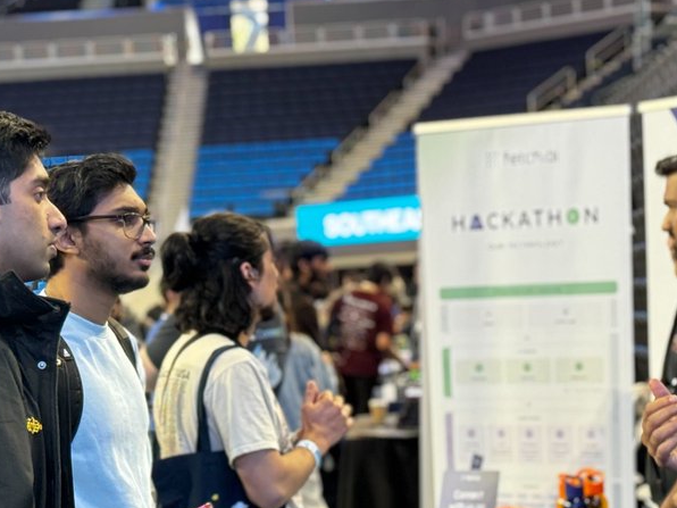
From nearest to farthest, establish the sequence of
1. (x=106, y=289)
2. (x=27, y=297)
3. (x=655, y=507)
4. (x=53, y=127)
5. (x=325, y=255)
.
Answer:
1. (x=27, y=297)
2. (x=106, y=289)
3. (x=655, y=507)
4. (x=325, y=255)
5. (x=53, y=127)

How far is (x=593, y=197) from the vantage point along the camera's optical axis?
4.47 m

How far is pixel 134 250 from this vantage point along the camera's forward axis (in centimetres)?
228

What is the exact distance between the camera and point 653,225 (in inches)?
187

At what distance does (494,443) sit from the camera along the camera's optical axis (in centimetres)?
449

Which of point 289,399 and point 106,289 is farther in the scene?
point 289,399

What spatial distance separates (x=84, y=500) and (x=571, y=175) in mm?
2723

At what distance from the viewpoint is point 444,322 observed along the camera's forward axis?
461 cm

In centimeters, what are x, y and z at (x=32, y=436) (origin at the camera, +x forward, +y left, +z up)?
(169, 37, -22)

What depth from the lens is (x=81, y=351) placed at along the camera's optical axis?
7.12 feet

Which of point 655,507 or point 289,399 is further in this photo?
point 289,399

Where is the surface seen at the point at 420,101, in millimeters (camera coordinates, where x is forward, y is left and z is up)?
(20574, -1178, 2173)

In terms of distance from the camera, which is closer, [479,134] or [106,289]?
[106,289]

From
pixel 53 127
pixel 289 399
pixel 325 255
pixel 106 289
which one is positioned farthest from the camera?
pixel 53 127

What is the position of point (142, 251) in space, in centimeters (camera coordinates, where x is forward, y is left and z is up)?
(229, 32, 0)

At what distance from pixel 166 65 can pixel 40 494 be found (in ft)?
65.5

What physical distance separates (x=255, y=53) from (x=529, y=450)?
1728cm

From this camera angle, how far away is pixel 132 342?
2527 millimetres

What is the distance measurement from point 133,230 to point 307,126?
60.6 feet

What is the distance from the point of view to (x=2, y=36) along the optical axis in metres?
21.4

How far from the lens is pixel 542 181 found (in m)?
4.54

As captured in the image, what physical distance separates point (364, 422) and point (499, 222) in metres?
2.72

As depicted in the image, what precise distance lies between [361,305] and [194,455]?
6.02 m
